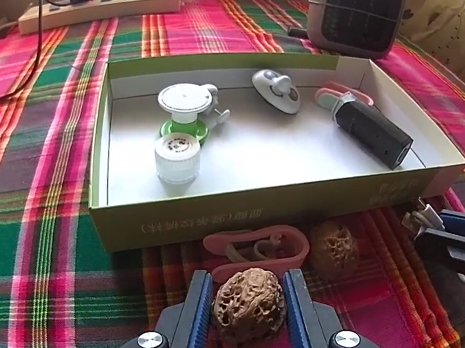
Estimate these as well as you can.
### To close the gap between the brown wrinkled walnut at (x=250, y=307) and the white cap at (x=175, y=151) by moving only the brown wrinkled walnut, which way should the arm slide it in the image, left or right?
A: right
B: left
B

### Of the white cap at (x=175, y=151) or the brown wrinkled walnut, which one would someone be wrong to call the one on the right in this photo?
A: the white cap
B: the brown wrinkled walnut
A

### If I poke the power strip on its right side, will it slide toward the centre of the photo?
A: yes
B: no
B

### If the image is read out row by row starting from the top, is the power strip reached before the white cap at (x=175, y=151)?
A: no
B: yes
B

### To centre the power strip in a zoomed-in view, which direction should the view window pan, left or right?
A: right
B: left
B

